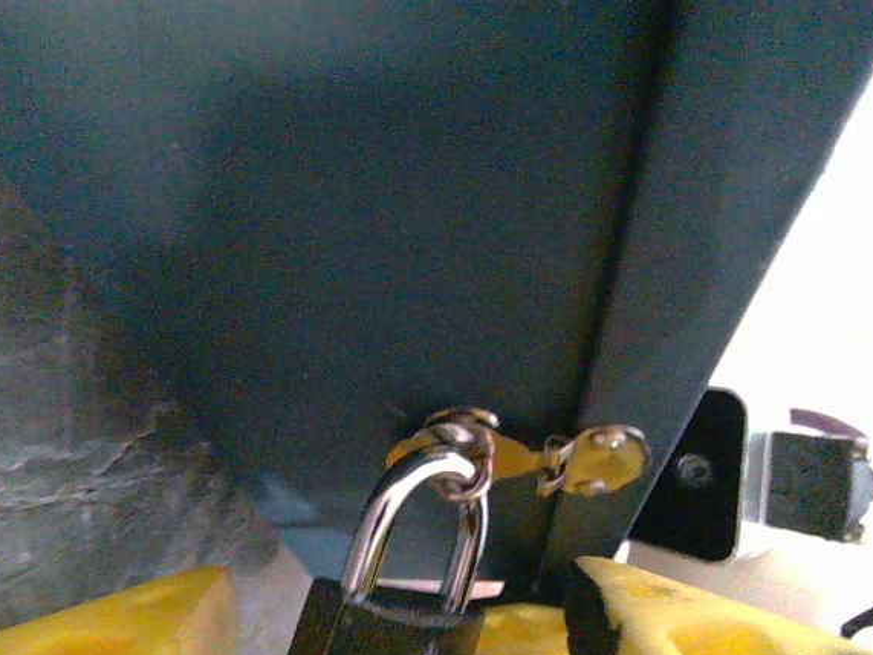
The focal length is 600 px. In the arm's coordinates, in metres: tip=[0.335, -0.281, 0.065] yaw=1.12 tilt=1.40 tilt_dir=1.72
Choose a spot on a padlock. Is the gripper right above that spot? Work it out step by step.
Padlock: at (373, 651)
Where the gripper would land: (120, 578)
Error right in the image ≈ -0.009 m (measured parallel to the ground, though from here the point appears right of the landing spot)
Error up in the image ≈ -0.007 m
Image right, in the arm's axes = (cos(yaw), sin(yaw)) = (cos(1.12), sin(1.12)) = (0.436, 0.900)
Image up, in the arm's axes = (-sin(yaw), cos(yaw)) = (-0.900, 0.436)
Move = error right · image right + error up · image up = -0.009 · (0.436, 0.900) + (-0.007) · (-0.900, 0.436) = (0.002, -0.011) m
Goal = tip + move = (0.335, -0.281) + (0.002, -0.011) = (0.337, -0.292) m
Length of the move = √(0.002² + (-0.011)²) = 0.011 m
Lined up (within 0.02 m)? 0.011 < 0.02, so yes
